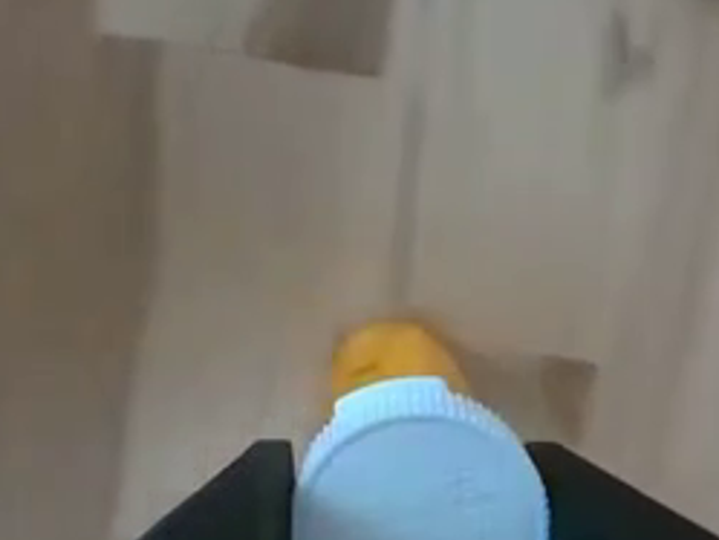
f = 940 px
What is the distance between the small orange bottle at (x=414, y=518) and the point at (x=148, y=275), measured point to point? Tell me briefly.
roughly 7.9 centimeters
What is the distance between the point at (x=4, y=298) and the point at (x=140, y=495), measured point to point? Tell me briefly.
roughly 4.0 centimeters
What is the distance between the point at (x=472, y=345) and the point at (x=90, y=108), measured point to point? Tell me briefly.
roughly 7.3 centimeters
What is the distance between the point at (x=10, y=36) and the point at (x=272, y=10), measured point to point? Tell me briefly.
roughly 4.0 centimeters
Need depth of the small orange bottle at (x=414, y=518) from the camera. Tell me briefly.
Depth: 8.6 centimeters.
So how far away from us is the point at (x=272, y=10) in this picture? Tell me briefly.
It's roughly 14.6 centimeters from the lens.
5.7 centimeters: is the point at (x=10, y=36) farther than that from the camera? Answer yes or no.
yes
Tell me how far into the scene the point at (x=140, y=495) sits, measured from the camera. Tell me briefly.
Depth: 15.6 centimeters.
